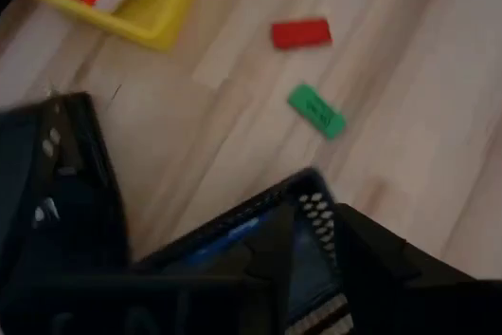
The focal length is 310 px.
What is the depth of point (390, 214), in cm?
25.8
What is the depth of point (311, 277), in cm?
23.9
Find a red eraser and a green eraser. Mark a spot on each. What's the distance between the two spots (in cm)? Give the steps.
Red eraser: at (304, 32), depth ≈ 24.8 cm
Green eraser: at (313, 107), depth ≈ 24.8 cm
Gap in the image plane ≈ 6.1 cm
Depth gap = 24.8 − 24.8 = 0.0 cm
Distance = √(gap in the image plane² + depth gap²) = √(6.1² + 0.0²) = 6.1 cm
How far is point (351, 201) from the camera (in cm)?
25.3
